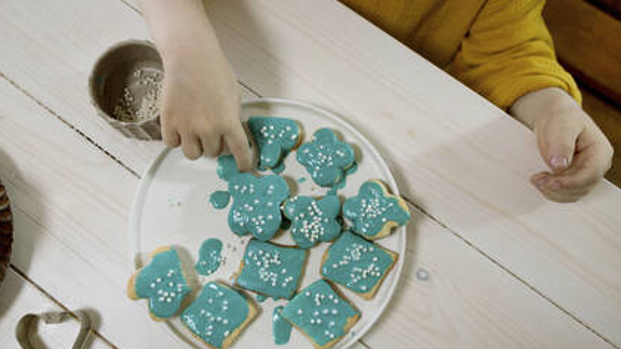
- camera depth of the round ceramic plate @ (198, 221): 51.1 cm
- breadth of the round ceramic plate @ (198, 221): 25.4 cm
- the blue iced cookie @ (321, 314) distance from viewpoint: 48.4 cm
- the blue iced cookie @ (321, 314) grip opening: 5.9 cm
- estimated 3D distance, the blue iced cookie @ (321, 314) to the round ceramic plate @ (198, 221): 14.3 cm
